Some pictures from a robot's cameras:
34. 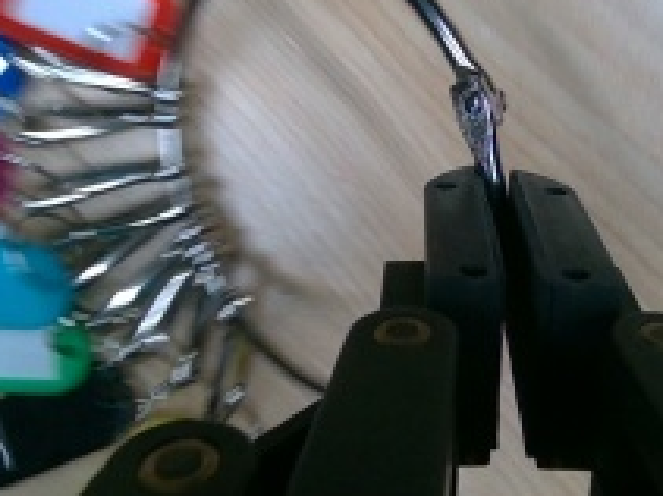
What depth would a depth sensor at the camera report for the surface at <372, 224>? Depth: 0.163 m.
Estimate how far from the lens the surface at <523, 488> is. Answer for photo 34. Looks like 0.179 m.
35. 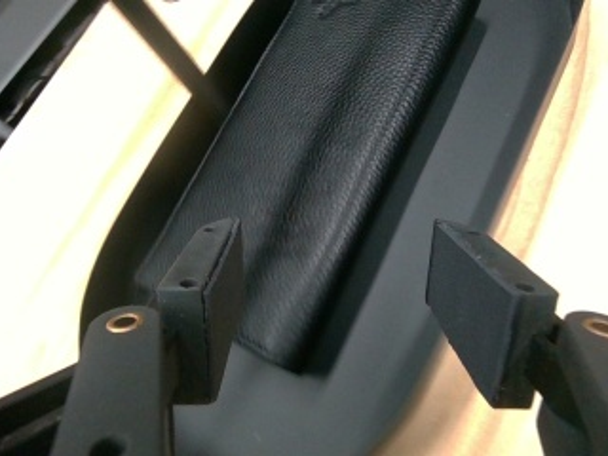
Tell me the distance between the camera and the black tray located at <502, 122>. The black tray located at <502, 122> sits about 0.176 m away.
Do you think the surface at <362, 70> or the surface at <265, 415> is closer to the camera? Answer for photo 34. The surface at <362, 70>, I think.
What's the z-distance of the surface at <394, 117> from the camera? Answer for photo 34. 0.155 m from the camera.
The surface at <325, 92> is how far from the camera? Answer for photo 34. It's 0.155 m away.
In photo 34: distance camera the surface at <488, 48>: Somewhere near 0.147 m.
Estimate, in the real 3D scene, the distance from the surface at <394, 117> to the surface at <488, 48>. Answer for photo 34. They're about 0.026 m apart.
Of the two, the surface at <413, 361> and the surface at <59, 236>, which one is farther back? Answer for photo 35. The surface at <59, 236> is the more distant one.
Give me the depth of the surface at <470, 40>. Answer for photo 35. 0.198 m.
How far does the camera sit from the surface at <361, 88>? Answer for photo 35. Roughly 0.184 m from the viewpoint.
